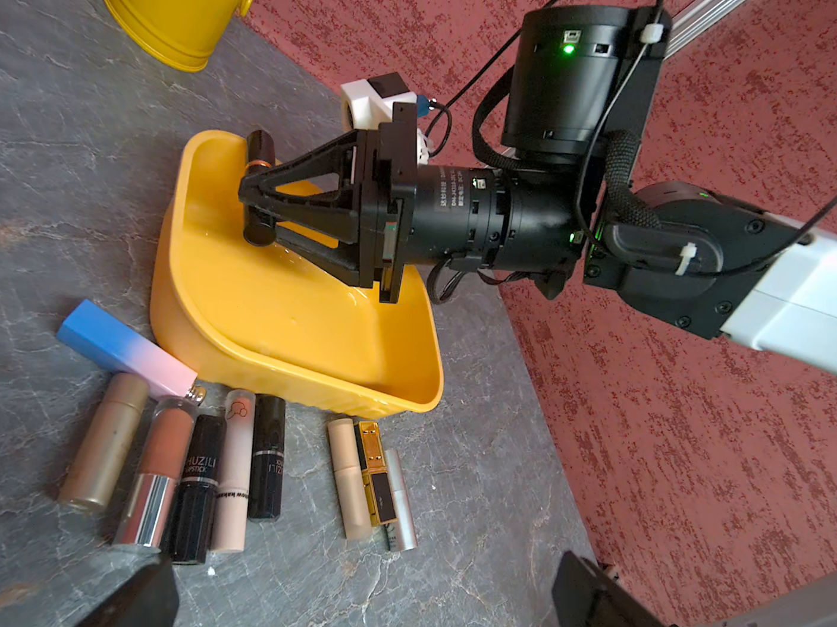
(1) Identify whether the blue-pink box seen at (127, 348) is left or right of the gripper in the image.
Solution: The blue-pink box seen at (127, 348)? left.
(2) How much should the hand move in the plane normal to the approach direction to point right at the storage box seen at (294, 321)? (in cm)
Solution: The alignment correction needed for the storage box seen at (294, 321) in the gripper's own frame is 6.2 cm to the left and 4.5 cm down.
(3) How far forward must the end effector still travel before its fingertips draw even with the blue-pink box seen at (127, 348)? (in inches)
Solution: 5.4 in more.
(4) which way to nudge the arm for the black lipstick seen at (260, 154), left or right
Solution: The black lipstick seen at (260, 154)? left.
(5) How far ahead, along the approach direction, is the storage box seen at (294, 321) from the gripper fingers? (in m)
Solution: Roughly 0.259 m ahead of the tips.
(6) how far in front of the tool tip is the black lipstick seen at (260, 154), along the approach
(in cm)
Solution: Around 22.8 cm forward.
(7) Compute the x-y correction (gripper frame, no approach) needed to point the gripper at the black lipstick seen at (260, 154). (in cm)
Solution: In the gripper's own frame, pointing the fingers straight at the black lipstick seen at (260, 154) calls for a shift of 6.9 cm to the left and 7.8 cm up.
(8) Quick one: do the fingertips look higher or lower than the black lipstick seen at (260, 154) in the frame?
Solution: In the frame, the fingertips appear lower than the black lipstick seen at (260, 154).
